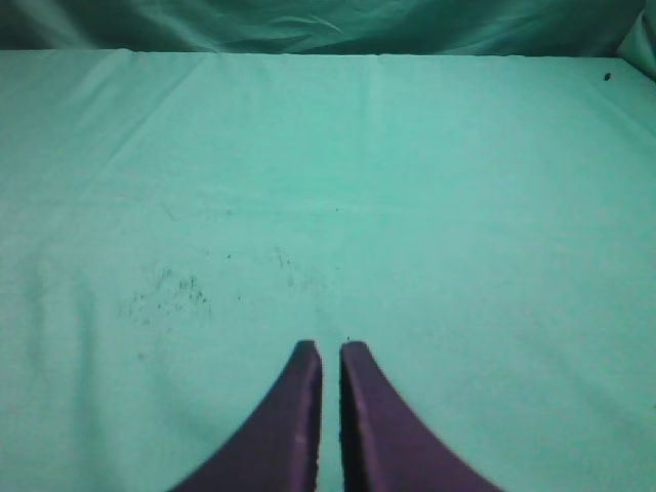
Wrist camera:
From where the picture was taken, point (511, 373) is about 273 millimetres away.
Point (467, 323) is farther from the camera than point (131, 450) by 52 millimetres.
The distance from the camera to point (138, 189) comes out to 434 millimetres.
Looking through the camera, point (83, 37) is about 753 millimetres away.
Of the two, point (234, 165) and point (601, 291), the farther is point (234, 165).
